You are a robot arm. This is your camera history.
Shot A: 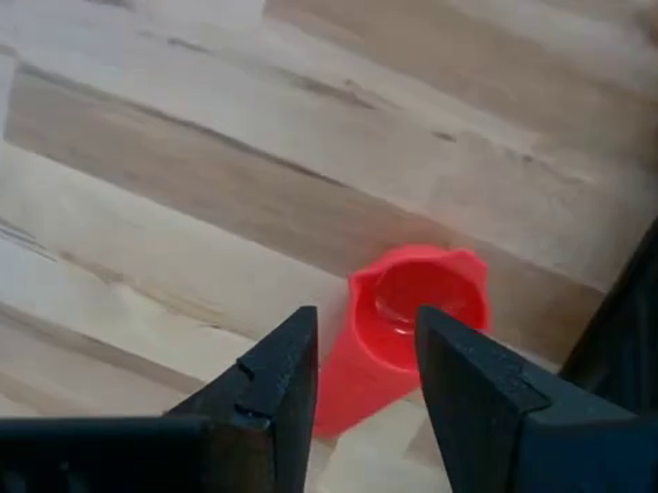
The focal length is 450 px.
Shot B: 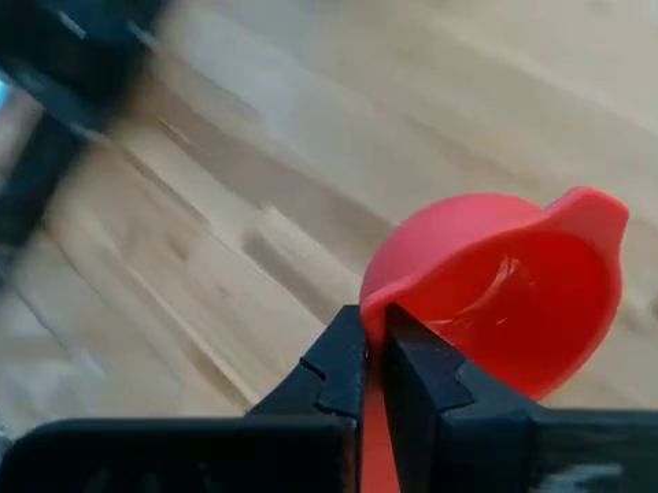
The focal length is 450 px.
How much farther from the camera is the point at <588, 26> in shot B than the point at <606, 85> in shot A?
3.5 in.

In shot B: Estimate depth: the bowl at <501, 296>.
5.2 in.

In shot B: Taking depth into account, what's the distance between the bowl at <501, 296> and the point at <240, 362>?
10.5 in.

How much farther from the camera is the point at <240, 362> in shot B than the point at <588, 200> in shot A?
5.9 in.

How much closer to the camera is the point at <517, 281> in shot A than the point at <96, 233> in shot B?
8.6 in.

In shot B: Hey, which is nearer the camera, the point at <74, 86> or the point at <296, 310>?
The point at <296, 310>.

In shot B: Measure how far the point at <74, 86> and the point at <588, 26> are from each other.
16.7 in.

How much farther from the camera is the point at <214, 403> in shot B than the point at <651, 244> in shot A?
6.2 in.

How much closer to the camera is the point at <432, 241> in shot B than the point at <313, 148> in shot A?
4.3 in.

